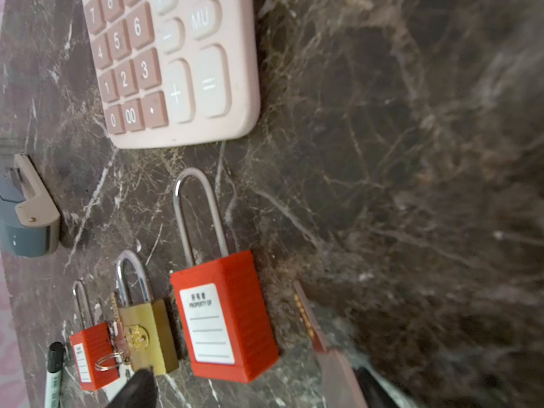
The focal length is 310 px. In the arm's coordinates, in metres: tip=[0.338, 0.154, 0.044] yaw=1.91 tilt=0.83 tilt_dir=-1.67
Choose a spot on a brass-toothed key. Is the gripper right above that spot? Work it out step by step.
Brass-toothed key: at (331, 363)
Where the gripper would land: (308, 341)
Gap right in the picture ≈ 0.018 m
Gap up in the picture ≈ 0.006 m (as if seen from straight overhead; perspective puts the point's pixel below the landing spot)
Picture right, in the arm's axes = (cos(yaw), sin(yaw)) = (cos(1.91), sin(1.91)) = (-0.333, 0.943)
Picture up, in the arm's axes = (-sin(yaw), cos(yaw)) = (-0.943, -0.333)
Move = gap right * picture right + gap up * picture up = 0.018 * (-0.333, 0.943) + 0.006 * (-0.943, -0.333) = (-0.012, 0.015) m
Target = tip + move = (0.338, 0.154) + (-0.012, 0.015) = (0.326, 0.169) m
Distance to move = sqrt((-0.012)^2 + 0.015^2) = 0.019 m
Lined up (within 0.02 m)? 0.019 < 0.02, so yes
